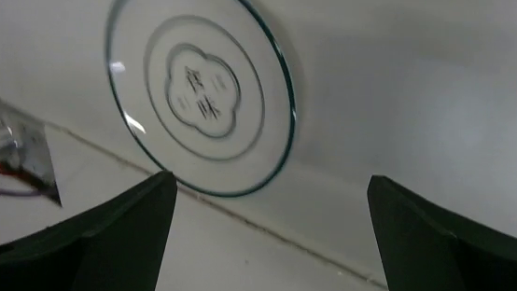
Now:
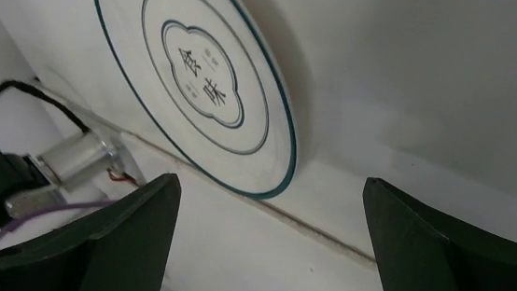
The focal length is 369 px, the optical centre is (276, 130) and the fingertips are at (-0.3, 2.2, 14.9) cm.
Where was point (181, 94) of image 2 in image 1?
[167, 104]
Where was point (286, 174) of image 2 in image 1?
[264, 178]
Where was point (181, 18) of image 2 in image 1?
[202, 46]
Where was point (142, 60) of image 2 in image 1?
[133, 68]
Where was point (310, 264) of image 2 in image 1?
[248, 258]
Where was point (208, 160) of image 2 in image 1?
[174, 162]
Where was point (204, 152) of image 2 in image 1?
[172, 155]
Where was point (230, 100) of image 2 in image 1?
[223, 116]
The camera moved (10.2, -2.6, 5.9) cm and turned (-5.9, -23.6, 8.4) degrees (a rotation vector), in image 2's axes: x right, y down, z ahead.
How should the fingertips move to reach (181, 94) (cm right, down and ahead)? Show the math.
Match in image 1: (167, 104)
Lens distortion: small
With the camera's turn undone = (167, 104) rotated by (5.9, 23.6, -8.4) degrees = (316, 71)
Disparity in x = 316 − 181 = 135 px
Pixels from centre = 316 − 276 = 40 px
Depth = (focal length × move right − pixels from centre × move ahead) ÷ disparity = (369 × 10.2 − 40 × 5.9) ÷ 135 = (3763.8 − 236) ÷ 135 = 3527.8 ÷ 135 = 26.1 cm
Right of the camera = (x − centre x) × depth ÷ focal length = (181 − 276) × 26.1 ÷ 369 = -6.7 cm
Down from the camera = (y − centre y) × depth ÷ focal length = (94 − 130) × 26.1 ÷ 369 = -2.5 cm
From the fingertips = (right, down, depth) − fingertips = (-6.7, -2.5, 26.1) − (-0.3, 2.2, 14.9) = (-6.4, -4.7, 11.2) cm
Would closing now pinch that exact spot? no
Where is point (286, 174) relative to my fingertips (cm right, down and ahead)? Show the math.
Match in image 1: (264, 178)
Lens distortion: small
With the camera's turn undone = (264, 178) rotated by (5.9, 23.6, -8.4) degrees = (427, 131)
Disparity in x = 427 − 286 = 141 px
Pixels from centre = 427 − 276 = 151 px
Depth = (focal length × move right − pixels from centre × move ahead) ÷ disparity = (369 × 10.2 − 151 × 5.9) ÷ 141 = (3763.8 − 890.9) ÷ 141 = 2872.9 ÷ 141 = 20.4 cm
Right of the camera = (x − centre x) × depth ÷ focal length = (286 − 276) × 20.4 ÷ 369 = 0.6 cm
Down from the camera = (y − centre y) × depth ÷ focal length = (174 − 130) × 20.4 ÷ 369 = 2.4 cm
From the fingertips = (right, down, depth) − fingertips = (0.6, 2.4, 20.4) − (-0.3, 2.2, 14.9) = (0.9, 0.2, 5.5) cm
Would closing now pinch that exact spot? no
